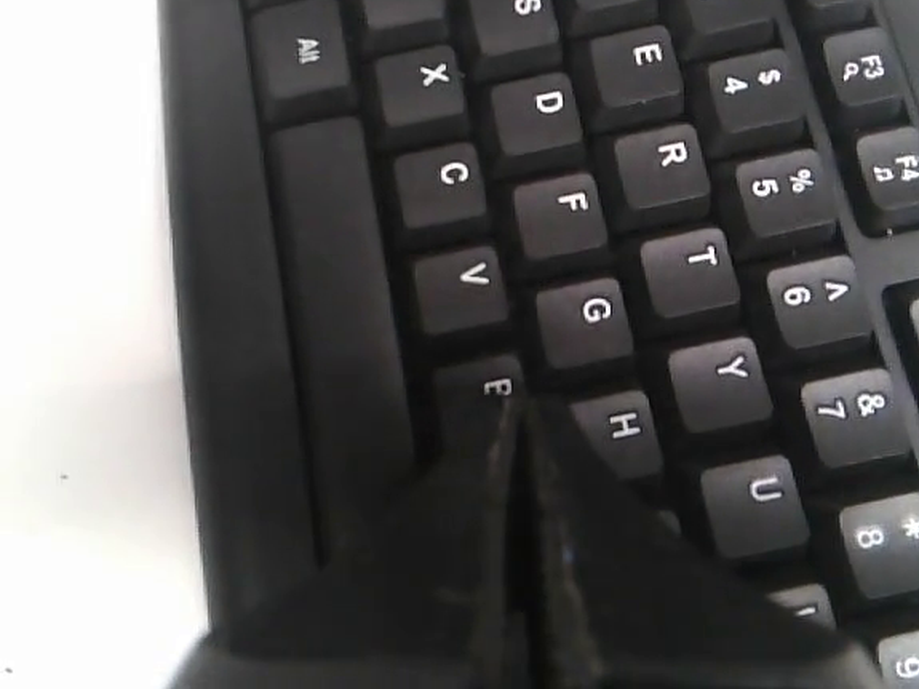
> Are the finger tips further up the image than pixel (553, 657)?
Yes.
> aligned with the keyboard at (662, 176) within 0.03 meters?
no
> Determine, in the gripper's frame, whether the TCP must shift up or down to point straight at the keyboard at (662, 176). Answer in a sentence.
For pointing at the keyboard at (662, 176), the required vertical shift in the gripper frame is up.
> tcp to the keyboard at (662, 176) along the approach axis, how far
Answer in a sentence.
Only counting the approach direction, the keyboard at (662, 176) is forward of the fingertip plane by 3.2 centimeters.
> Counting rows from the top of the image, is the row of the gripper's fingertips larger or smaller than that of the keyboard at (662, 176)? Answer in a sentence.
The row number is larger for the gripper's fingertips.
